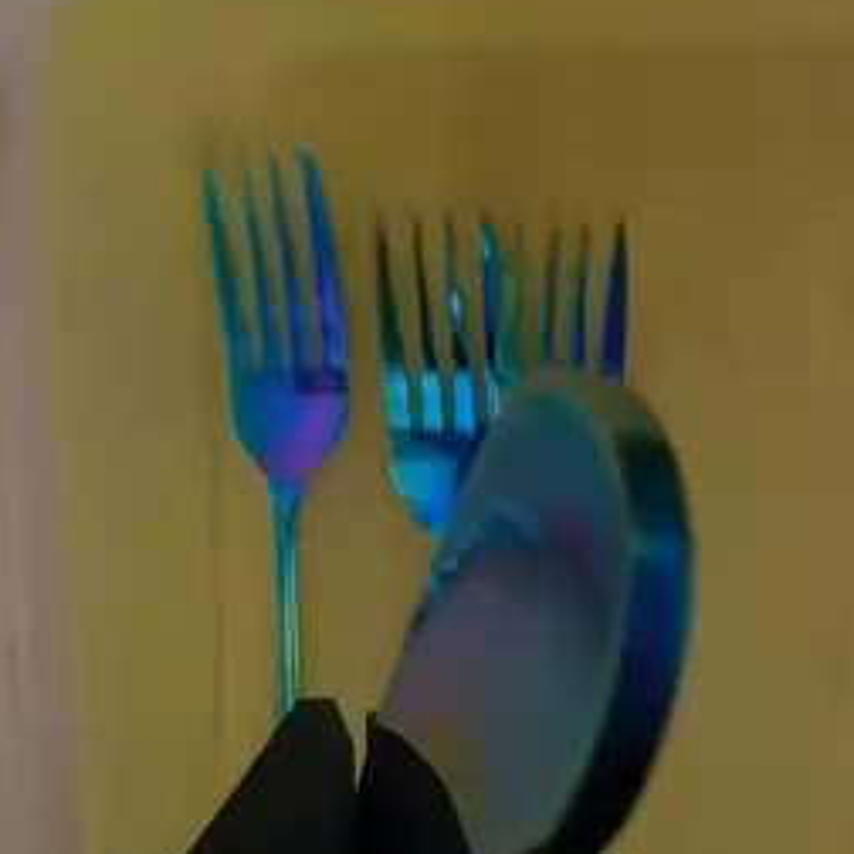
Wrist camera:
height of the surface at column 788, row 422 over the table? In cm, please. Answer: 0.0
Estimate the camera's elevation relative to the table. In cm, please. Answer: 22.9
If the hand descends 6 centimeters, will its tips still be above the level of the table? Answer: Yes
